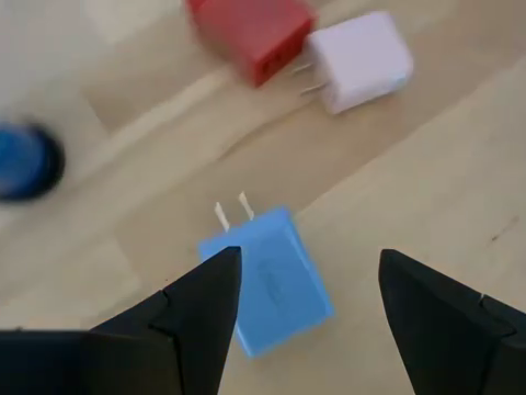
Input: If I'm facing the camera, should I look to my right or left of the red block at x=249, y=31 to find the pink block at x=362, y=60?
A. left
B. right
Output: A
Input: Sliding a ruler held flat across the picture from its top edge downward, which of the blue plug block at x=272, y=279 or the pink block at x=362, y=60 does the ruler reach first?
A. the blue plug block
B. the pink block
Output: B
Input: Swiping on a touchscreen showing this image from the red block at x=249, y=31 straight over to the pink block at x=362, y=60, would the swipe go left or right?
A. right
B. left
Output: A
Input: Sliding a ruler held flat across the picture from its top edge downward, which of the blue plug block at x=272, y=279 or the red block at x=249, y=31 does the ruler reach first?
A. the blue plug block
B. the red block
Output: B
